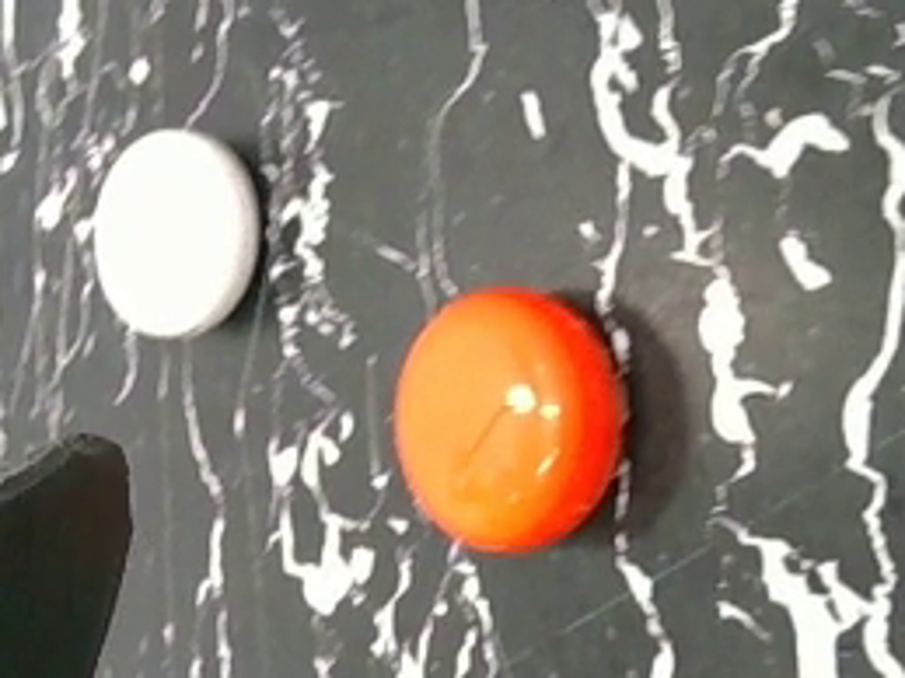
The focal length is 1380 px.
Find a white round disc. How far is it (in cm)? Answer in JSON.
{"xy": [176, 207], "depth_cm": 31.9}
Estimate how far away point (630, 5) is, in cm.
26.0
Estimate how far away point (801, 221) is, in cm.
23.5
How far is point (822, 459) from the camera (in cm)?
23.2
